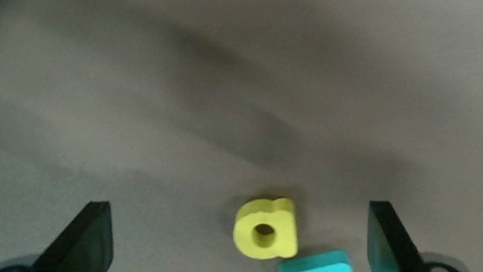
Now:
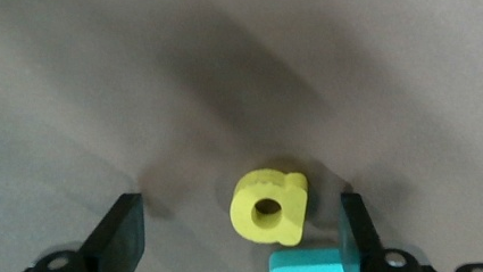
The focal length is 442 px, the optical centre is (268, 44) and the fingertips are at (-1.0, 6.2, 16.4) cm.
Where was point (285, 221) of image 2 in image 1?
[280, 239]
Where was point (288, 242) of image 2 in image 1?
[287, 255]
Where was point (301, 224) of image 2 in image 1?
[294, 239]
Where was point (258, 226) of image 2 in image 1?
[259, 246]
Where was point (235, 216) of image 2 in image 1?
[238, 240]
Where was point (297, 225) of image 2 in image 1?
[290, 241]
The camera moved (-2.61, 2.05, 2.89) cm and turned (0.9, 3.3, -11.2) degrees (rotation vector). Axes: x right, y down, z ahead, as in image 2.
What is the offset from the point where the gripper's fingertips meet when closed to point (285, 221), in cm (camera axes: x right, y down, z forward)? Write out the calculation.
Same point in image 1: (280, 239)
Lens distortion: small
With the camera's turn undone = (280, 239) rotated by (-0.9, -3.3, 11.2) degrees = (216, 244)
Parallax in x = 216 - 285 = -69 px
Pixels from centre = 216 - 268 = -52 px
Depth = (focal length * move right - pixels from centre * move ahead) / parallax = (442 * (-2.61) - (-52) * 2.89) / (-69) = (-1153.62 - (-150.28)) / (-69) = -1003.34 / (-69) = 14.5 cm
Right of the camera = (x - centre x) * depth / focal length = (285 - 268) * 14.5 / 442 = 0.6 cm
Down from the camera = (y - centre y) * depth / focal length = (221 - 44) * 14.5 / 442 = 5.8 cm
Offset = (right, down, depth) - fingertips = (0.6, 5.8, 14.5) - (-1.0, 6.2, 16.4) = (1.6, -0.4, -1.9) cm
Between the fingers? yes
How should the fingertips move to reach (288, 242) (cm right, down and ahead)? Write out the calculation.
Same point in image 1: (287, 255)
Lens distortion: small
With the camera's turn undone = (287, 255) rotated by (-0.9, -3.3, 11.2) degrees = (219, 261)
Parallax in x = 219 - 288 = -69 px
Pixels from centre = 219 - 268 = -49 px
Depth = (focal length * move right - pixels from centre * move ahead) / parallax = (442 * (-2.61) - (-49) * 2.89) / (-69) = (-1153.62 - (-141.61)) / (-69) = -1012.01 / (-69) = 14.7 cm
Right of the camera = (x - centre x) * depth / focal length = (288 - 268) * 14.7 / 442 = 0.7 cm
Down from the camera = (y - centre y) * depth / focal length = (242 - 44) * 14.7 / 442 = 6.6 cm
Offset = (right, down, depth) - fingertips = (0.7, 6.6, 14.7) - (-1.0, 6.2, 16.4) = (1.7, 0.4, -1.7) cm
Between the fingers? yes
